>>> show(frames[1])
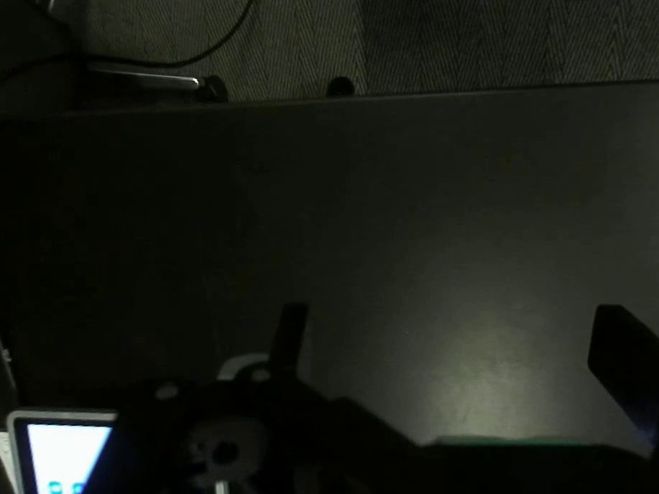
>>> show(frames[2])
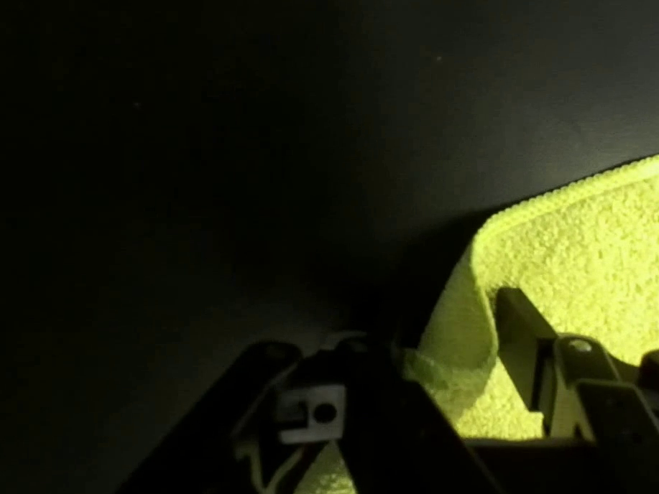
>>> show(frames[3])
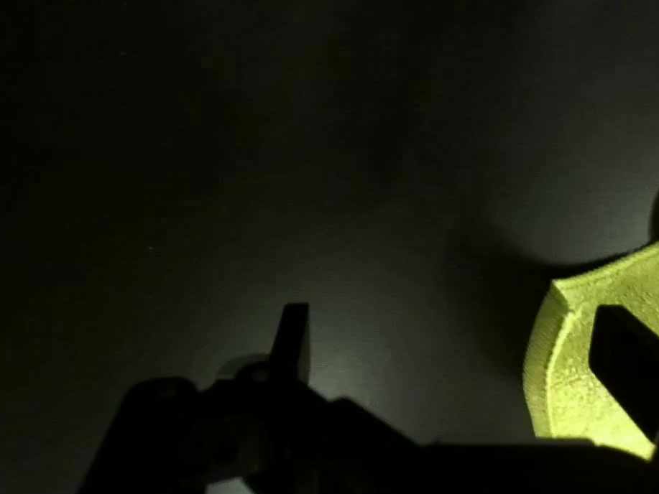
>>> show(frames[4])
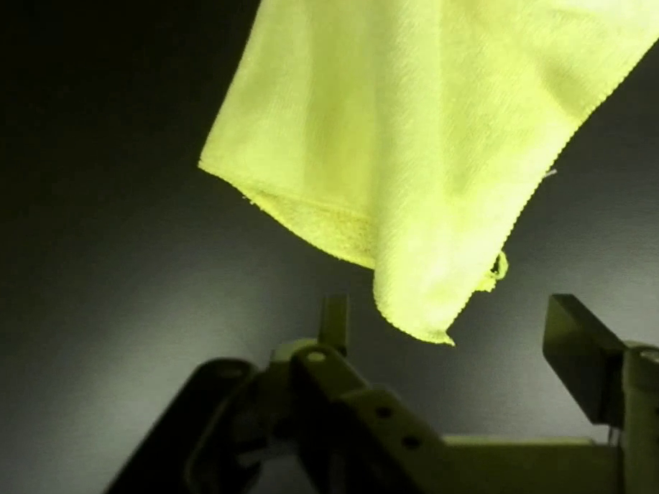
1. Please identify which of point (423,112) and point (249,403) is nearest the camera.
point (249,403)
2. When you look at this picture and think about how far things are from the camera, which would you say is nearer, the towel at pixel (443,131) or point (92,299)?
the towel at pixel (443,131)
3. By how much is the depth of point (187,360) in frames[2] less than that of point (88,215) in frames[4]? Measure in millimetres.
138 millimeters
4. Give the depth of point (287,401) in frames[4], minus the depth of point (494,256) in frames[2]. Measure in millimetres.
-53 millimeters
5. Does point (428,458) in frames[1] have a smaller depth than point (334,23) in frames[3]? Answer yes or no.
yes
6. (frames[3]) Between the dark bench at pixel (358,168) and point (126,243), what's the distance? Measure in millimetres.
approx. 142 millimeters
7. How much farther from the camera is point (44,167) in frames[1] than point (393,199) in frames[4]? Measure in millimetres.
292 millimeters
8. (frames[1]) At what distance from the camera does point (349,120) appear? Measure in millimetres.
approx. 451 millimeters
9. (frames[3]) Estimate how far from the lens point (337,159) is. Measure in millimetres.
approx. 276 millimeters
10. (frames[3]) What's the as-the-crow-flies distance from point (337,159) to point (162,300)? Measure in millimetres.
approx. 134 millimeters
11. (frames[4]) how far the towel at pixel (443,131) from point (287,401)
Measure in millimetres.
approx. 174 millimeters
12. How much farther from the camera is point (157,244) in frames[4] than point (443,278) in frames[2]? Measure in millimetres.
132 millimeters
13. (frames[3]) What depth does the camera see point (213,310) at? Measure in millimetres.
approx. 310 millimeters
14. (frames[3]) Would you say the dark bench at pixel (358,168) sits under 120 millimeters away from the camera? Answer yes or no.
no
